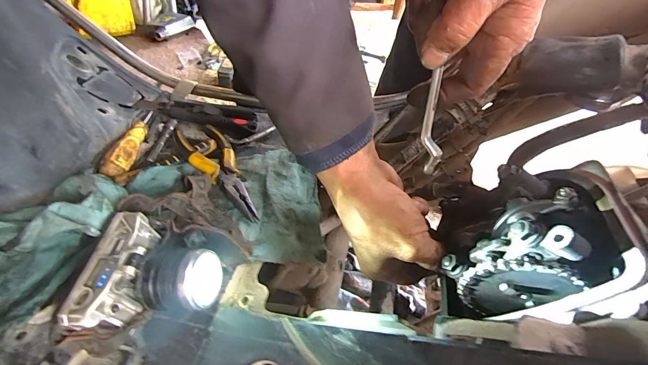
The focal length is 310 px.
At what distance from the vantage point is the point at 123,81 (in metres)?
0.450

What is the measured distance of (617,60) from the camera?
0.801 ft

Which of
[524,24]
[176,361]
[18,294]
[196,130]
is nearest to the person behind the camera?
[524,24]

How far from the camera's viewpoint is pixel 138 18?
1.387m

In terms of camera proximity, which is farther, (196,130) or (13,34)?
(196,130)

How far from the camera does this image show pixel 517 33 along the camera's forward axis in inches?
7.33

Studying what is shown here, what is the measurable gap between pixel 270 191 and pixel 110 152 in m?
0.184

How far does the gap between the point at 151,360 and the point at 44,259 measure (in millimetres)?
133

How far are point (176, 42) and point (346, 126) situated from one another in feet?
4.636

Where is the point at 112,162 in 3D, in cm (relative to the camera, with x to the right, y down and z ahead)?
(-22.9, -2.2, 32.7)

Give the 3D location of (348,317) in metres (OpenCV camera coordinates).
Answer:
(0.015, 0.085, 0.197)

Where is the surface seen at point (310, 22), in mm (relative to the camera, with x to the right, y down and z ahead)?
(-9, -102, 200)

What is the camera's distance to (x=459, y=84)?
0.720 feet

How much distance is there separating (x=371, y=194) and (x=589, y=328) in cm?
13.8

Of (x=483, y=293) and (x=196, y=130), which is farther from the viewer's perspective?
(x=196, y=130)

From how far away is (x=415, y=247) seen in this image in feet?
0.750

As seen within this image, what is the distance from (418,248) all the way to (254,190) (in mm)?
179

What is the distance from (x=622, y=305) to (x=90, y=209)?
0.337 metres

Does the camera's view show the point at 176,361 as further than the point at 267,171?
No

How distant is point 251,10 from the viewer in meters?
0.193

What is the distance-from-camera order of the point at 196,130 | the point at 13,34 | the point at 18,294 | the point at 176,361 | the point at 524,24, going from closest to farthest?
1. the point at 524,24
2. the point at 176,361
3. the point at 18,294
4. the point at 13,34
5. the point at 196,130

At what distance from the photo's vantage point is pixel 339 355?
0.654ft

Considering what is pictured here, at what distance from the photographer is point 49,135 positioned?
1.027 ft
